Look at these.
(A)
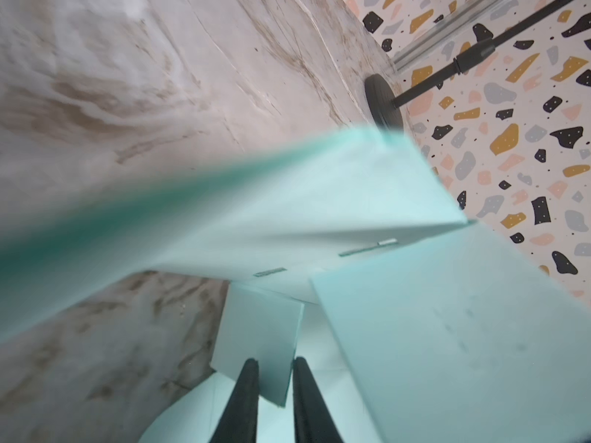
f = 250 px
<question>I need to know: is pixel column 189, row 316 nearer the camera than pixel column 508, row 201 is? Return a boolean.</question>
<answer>true</answer>
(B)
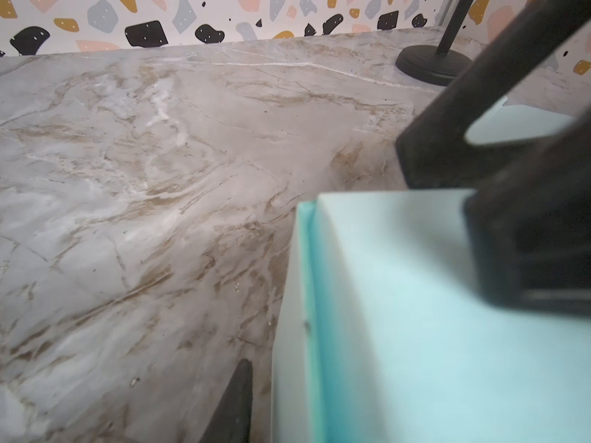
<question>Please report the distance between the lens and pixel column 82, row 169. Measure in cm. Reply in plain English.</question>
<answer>19 cm.</answer>
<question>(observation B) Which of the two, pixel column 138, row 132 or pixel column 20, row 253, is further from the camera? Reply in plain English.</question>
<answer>The more distant is pixel column 138, row 132.</answer>
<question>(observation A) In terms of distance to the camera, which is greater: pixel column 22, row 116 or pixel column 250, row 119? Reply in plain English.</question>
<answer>Pixel column 250, row 119, by depth.</answer>
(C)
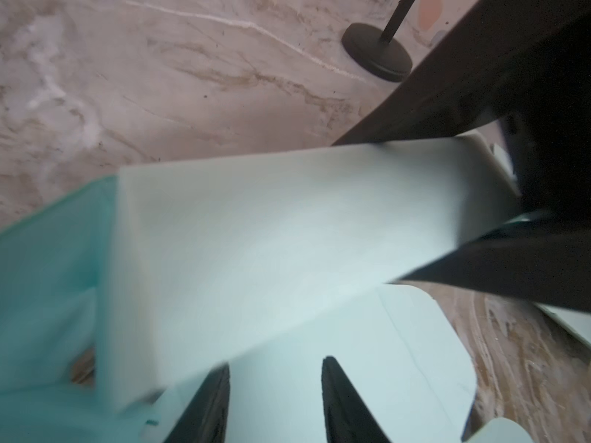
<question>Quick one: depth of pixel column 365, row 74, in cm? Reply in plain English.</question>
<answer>Depth: 36 cm.</answer>
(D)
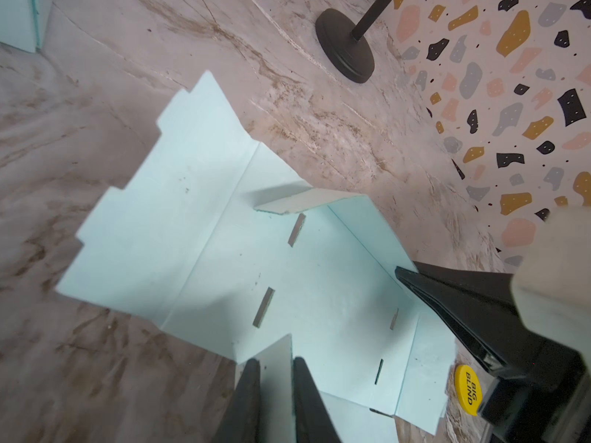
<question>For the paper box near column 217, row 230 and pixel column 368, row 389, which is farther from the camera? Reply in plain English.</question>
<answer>Pixel column 368, row 389 is deeper.</answer>
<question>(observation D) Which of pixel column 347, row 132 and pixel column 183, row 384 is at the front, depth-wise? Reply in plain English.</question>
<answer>I'd say pixel column 183, row 384.</answer>
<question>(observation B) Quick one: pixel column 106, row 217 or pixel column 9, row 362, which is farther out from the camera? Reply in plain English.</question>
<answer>Probably pixel column 106, row 217.</answer>
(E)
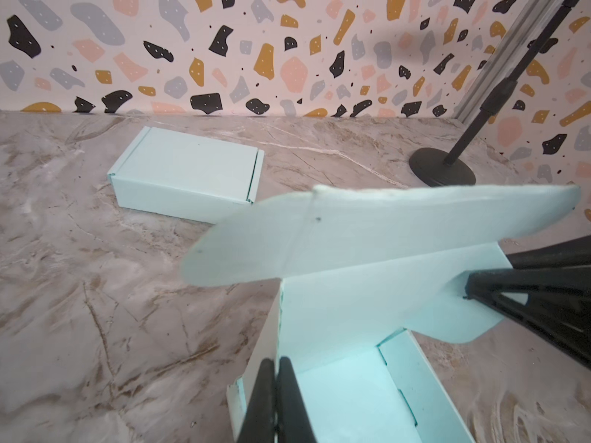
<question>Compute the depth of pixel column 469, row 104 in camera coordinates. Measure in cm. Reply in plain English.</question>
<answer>Estimated at 70 cm.</answer>
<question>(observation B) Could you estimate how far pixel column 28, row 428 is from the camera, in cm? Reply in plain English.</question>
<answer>About 9 cm.</answer>
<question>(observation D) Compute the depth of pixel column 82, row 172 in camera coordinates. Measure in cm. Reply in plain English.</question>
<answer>15 cm from the camera.</answer>
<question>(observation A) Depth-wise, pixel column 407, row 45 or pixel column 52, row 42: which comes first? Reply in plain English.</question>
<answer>Pixel column 52, row 42 is in front.</answer>
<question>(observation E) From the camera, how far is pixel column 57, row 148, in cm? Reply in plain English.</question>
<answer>Depth: 31 cm.</answer>
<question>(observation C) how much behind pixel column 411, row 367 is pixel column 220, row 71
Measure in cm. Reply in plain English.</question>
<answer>Pixel column 220, row 71 is 8 cm farther back.</answer>
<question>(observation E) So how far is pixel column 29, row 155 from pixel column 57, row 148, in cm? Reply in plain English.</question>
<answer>roughly 3 cm</answer>
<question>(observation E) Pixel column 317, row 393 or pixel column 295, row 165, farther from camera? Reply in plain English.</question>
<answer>Pixel column 295, row 165 is the farther one.</answer>
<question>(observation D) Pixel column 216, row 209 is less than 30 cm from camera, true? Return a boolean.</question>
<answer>true</answer>
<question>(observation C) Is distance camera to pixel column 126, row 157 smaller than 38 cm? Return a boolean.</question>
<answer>true</answer>
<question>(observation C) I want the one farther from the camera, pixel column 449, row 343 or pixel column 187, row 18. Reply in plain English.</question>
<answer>Pixel column 187, row 18 is further away.</answer>
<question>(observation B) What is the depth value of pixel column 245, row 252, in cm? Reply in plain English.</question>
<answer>Close to 16 cm.</answer>
